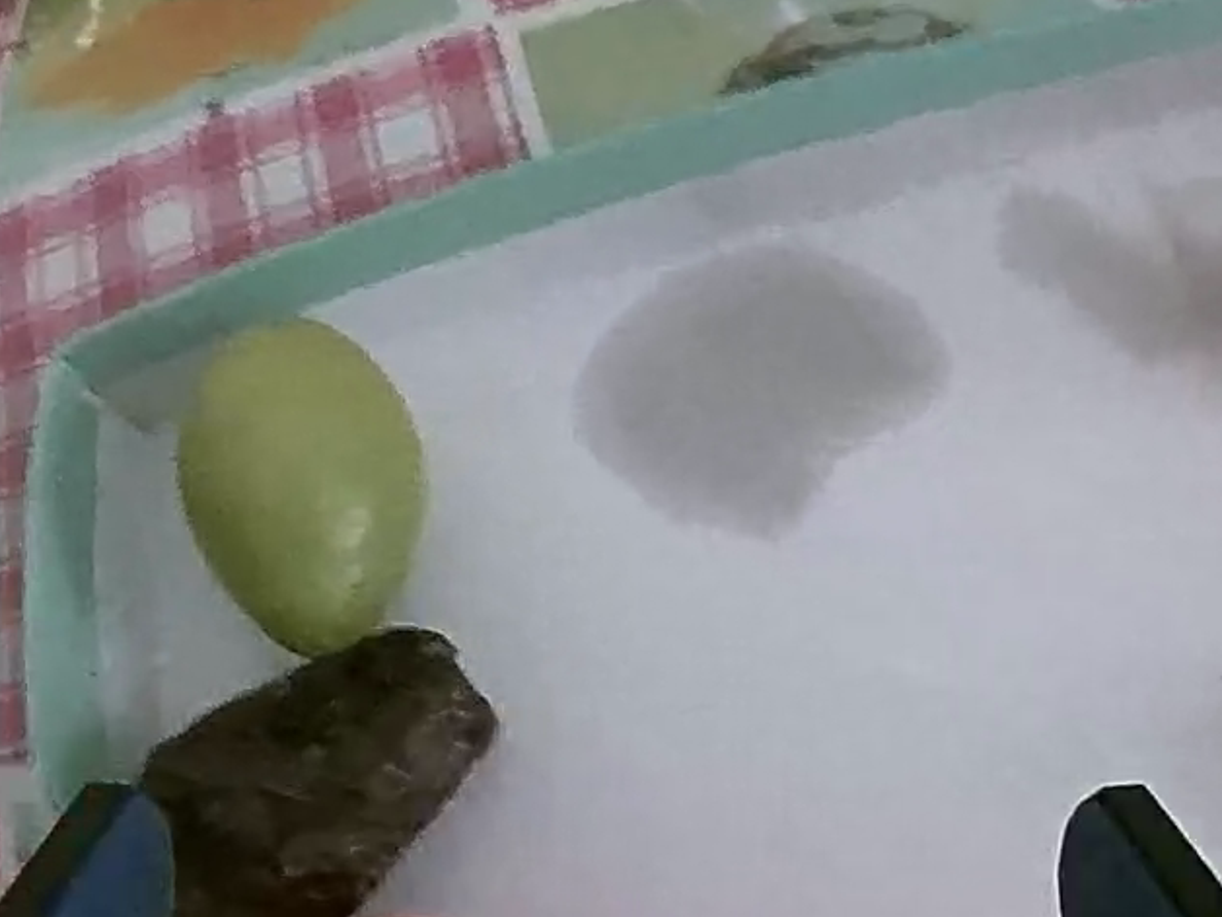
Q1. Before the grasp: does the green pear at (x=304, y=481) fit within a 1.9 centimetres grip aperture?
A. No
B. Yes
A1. A. No

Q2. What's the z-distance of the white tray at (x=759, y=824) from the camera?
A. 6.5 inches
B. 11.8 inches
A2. A. 6.5 inches

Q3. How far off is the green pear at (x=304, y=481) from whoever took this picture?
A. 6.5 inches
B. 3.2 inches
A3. A. 6.5 inches

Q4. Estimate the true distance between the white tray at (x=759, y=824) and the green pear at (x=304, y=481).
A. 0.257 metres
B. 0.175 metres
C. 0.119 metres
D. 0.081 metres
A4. D. 0.081 metres

